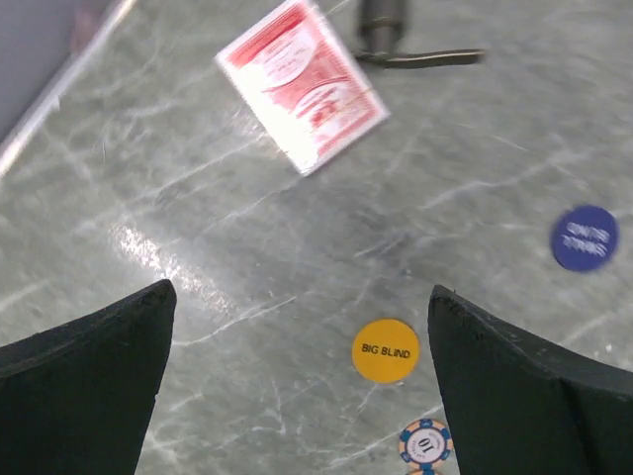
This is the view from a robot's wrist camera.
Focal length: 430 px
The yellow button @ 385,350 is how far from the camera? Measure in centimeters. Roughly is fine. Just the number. 30
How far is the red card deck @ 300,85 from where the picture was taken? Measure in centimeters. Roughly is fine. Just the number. 26
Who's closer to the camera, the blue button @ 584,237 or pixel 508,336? pixel 508,336
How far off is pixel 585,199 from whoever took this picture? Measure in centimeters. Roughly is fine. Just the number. 29
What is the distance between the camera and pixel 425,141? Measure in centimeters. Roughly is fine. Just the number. 28
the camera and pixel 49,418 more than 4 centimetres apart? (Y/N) Y
